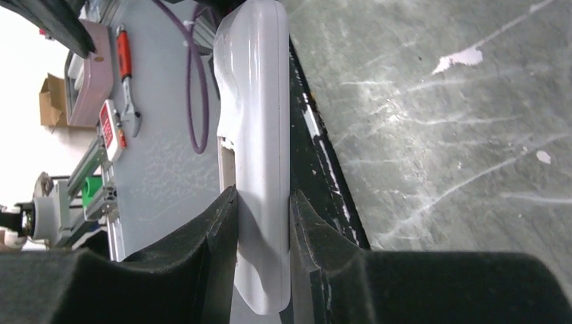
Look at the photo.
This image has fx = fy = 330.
How much greater is the camera distance to pixel (2, 91) than to pixel (114, 243)? I need it in mm. Answer in JSON.
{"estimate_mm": 1626}
distance camera pixel (218, 287)
I need it in mm. Answer in JSON.
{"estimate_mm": 92}
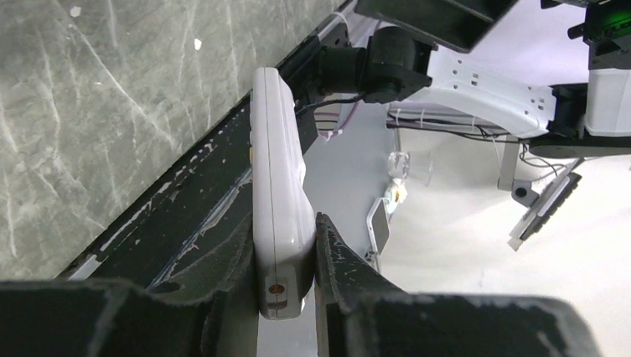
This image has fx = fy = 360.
distance camera pixel (576, 63)
I need it in mm. Answer in JSON.
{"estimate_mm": 622}
